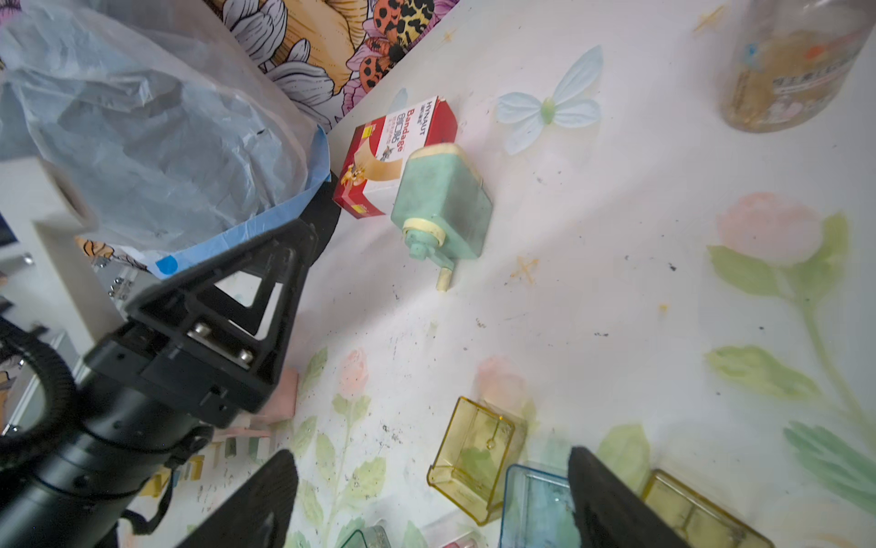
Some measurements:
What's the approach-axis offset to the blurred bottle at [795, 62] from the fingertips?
13.1 cm

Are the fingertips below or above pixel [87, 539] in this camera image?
above

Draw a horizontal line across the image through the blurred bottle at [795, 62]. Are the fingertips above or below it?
below

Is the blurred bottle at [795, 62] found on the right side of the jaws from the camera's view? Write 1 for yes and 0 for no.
1

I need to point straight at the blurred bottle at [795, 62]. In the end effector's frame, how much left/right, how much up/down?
right 18.9 cm, up 11.4 cm

